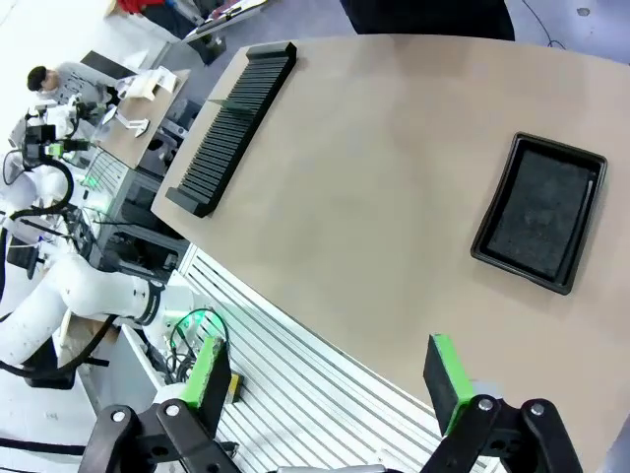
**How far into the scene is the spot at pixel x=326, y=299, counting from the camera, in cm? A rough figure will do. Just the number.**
56

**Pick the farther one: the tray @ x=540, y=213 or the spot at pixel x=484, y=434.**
tray @ x=540, y=213

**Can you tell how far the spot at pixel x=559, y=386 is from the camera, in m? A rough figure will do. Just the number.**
0.32

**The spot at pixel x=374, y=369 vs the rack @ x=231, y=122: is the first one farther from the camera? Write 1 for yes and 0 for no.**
0

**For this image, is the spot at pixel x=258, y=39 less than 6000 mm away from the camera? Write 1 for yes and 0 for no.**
1

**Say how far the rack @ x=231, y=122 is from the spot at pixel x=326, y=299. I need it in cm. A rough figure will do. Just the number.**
54

